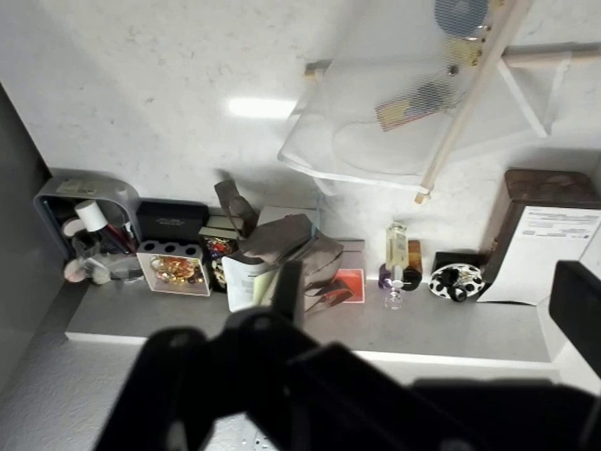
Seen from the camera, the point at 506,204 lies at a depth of 25 inches.
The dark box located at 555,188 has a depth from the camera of 24 inches.
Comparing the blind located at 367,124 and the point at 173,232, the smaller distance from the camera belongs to the blind located at 367,124.
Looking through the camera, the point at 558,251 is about 26 inches away.
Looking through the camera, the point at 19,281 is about 30 inches away.
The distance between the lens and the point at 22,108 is 27 inches.
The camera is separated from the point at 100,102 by 26 inches.
